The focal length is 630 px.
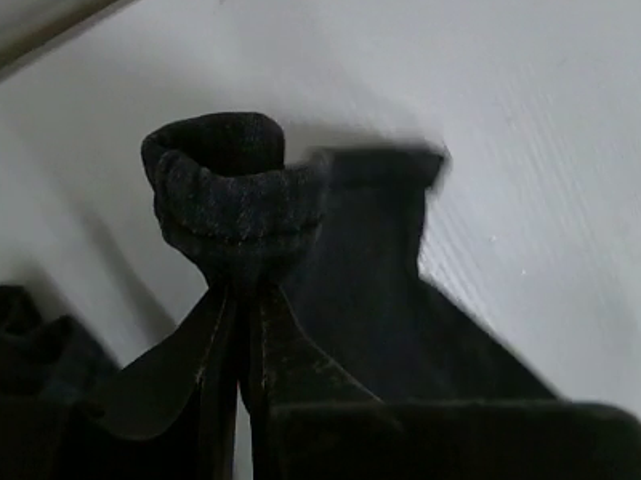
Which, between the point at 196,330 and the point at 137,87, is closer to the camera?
the point at 196,330

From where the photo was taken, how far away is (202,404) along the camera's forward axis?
0.080 metres

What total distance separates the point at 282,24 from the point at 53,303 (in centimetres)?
15.1

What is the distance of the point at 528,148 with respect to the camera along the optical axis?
0.994ft

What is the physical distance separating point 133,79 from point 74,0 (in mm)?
38

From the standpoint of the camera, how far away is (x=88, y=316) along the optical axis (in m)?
0.261

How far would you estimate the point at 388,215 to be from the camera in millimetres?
289

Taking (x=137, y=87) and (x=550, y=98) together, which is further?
(x=550, y=98)

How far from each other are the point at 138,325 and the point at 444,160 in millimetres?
156

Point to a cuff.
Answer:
(225, 176)

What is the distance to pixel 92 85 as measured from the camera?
0.792ft

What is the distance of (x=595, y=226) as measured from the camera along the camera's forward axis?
32.4cm

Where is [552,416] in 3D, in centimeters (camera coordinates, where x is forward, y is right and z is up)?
(3.4, 1.2, -0.9)

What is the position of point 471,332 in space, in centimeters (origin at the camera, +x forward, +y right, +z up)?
(31.6, 7.4, -4.5)

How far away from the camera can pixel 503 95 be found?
0.962 ft

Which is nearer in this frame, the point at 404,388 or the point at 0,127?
the point at 0,127

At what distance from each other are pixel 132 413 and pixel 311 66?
8.50 inches

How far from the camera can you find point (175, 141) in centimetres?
14.1
